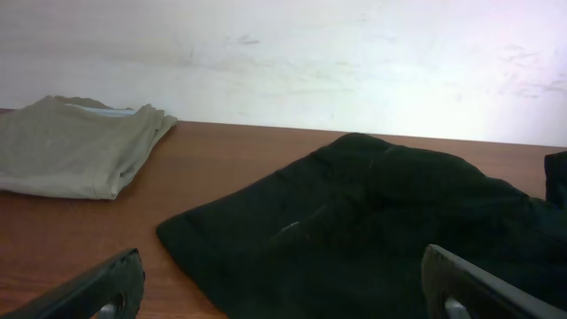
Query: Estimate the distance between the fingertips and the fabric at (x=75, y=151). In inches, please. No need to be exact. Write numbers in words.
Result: Seventeen inches.
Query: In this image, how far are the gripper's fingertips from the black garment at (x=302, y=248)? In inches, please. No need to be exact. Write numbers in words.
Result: Ten inches.
